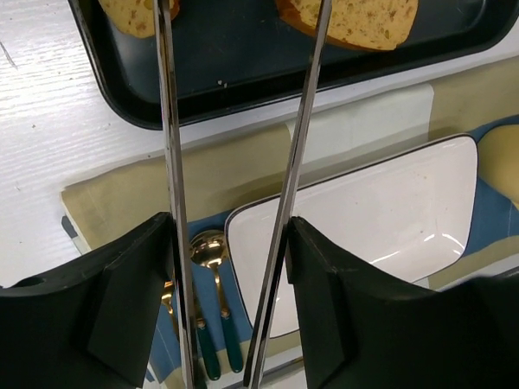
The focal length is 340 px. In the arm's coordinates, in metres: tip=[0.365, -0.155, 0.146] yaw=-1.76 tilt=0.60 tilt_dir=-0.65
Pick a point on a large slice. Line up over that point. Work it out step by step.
Large slice: at (375, 6)
Spot straight below the gripper: (188, 153)
Error right in the picture ≈ 0.139 m
Error up in the picture ≈ 0.105 m
Picture right, in the arm's axes = (cos(yaw), sin(yaw)) = (cos(-1.76), sin(-1.76)) = (-0.188, -0.982)
Picture up, in the arm's axes = (-sin(yaw), cos(yaw)) = (0.982, -0.188)
Move = error right × picture right + error up × picture up = 0.139 × (-0.188, -0.982) + 0.105 × (0.982, -0.188) = (0.077, -0.156) m
Goal = tip + move = (0.365, -0.155) + (0.077, -0.156) = (0.442, -0.311) m
Distance to move = √(0.077² + (-0.156)²) = 0.174 m
Lined up before moving (within 0.02 m)? 0.174 ≥ 0.02, so no
